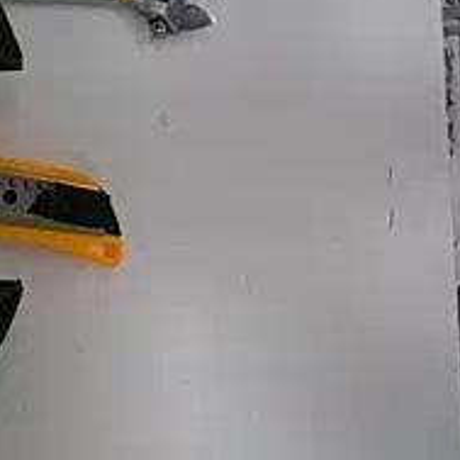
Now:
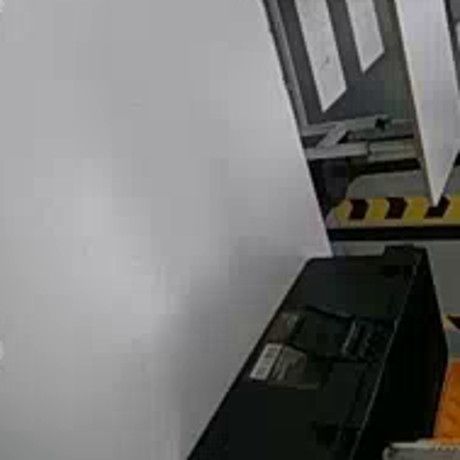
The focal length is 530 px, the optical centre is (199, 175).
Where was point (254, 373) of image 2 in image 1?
out of view
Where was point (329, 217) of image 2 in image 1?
hidden
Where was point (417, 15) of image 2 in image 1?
out of view
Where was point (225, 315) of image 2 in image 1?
out of view
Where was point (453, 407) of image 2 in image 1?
out of view
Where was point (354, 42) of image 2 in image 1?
out of view
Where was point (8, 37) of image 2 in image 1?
[206, 422]
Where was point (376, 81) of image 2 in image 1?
out of view
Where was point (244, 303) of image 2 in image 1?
out of view
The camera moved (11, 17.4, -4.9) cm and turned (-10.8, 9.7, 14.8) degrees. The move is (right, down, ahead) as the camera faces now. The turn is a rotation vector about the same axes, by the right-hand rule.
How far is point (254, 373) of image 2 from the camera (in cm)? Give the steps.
Same point in image 1: out of view, so can't triangulate
Depth by eye ~ 53.0 cm
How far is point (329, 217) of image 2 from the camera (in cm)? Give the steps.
Same point in image 1: hidden, so can't triangulate
Depth by eye ~ 272.1 cm
